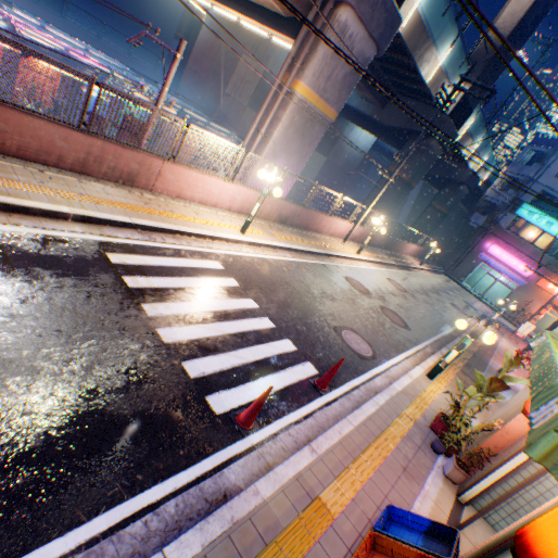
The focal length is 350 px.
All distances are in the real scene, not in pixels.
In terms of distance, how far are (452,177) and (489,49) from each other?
14.2 metres

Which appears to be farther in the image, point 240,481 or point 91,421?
point 240,481

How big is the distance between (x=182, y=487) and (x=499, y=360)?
61.0 feet

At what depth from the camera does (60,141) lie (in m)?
7.87

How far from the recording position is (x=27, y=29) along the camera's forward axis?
15731 mm

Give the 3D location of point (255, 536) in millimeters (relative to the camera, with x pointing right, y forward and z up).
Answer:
(-264, 3708, -2859)

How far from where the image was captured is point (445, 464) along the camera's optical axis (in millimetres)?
6844

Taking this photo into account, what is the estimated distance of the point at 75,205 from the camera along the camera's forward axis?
7348 millimetres

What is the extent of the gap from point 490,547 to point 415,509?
1.51 m

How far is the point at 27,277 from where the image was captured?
5234 millimetres

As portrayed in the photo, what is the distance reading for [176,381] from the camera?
204 inches

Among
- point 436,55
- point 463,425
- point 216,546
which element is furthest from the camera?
point 436,55

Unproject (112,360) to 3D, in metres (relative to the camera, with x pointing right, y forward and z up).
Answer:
(-2.40, 4.83, -1.18)

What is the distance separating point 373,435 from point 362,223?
22.1m

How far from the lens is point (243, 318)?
7.81m

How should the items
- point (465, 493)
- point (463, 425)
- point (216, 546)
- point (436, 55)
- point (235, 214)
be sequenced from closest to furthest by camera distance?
point (216, 546) < point (465, 493) < point (463, 425) < point (235, 214) < point (436, 55)

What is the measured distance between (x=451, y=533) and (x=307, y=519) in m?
1.95

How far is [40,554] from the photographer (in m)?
2.78

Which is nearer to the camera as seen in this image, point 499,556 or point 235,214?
point 499,556

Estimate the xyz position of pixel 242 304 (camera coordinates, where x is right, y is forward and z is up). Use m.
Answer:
(-0.89, 8.32, -0.63)

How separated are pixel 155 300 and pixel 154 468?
3334 millimetres

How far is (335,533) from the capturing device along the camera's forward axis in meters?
4.31

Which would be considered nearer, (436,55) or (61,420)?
(61,420)
